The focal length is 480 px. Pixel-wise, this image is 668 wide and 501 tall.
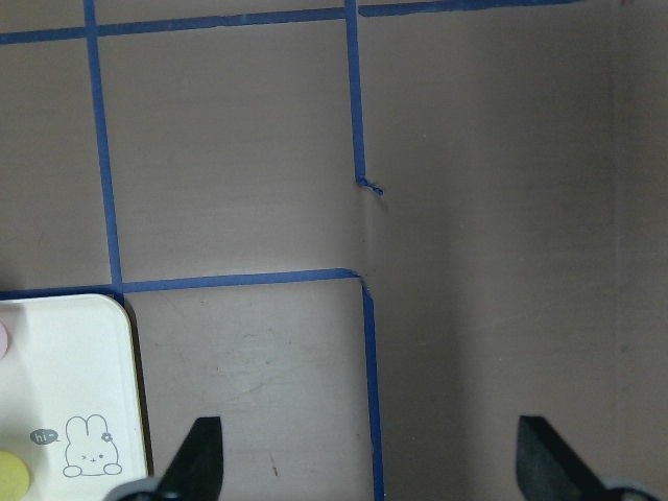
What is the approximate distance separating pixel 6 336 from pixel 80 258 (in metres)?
0.106

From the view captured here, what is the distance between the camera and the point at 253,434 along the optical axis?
482 mm

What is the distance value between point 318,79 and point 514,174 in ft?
0.665

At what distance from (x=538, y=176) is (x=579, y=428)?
0.251m

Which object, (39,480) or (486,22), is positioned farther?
(39,480)

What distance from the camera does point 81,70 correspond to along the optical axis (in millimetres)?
449

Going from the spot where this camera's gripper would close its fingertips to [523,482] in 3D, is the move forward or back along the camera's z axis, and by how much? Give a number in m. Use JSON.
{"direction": "back", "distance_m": 0.020}

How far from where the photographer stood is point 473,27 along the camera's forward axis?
443mm

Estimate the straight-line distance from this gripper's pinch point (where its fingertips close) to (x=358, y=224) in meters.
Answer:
0.312

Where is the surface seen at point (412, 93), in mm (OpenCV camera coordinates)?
(71, -147, 448)

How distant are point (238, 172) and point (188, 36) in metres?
0.132

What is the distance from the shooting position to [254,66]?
44.8 cm

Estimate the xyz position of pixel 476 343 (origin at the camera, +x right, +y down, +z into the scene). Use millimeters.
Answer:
(136, 89, 470)

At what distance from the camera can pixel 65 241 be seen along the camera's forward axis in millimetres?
465

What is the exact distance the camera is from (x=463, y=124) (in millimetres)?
451

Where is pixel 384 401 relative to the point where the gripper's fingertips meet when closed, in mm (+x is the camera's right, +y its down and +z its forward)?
(35, 89, 317)

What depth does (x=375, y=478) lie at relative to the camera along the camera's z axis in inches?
19.08

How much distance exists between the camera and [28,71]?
0.450m

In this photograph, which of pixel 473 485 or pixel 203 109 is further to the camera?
pixel 473 485

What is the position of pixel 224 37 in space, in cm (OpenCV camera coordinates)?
(-10.3, -19.8, 44.5)

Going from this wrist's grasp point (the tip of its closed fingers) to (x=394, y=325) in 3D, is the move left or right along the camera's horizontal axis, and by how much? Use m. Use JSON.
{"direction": "right", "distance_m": 0.043}

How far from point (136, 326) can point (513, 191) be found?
38.4 centimetres

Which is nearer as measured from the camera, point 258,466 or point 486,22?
point 486,22

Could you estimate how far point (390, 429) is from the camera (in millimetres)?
480

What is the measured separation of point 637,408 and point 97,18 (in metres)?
0.636
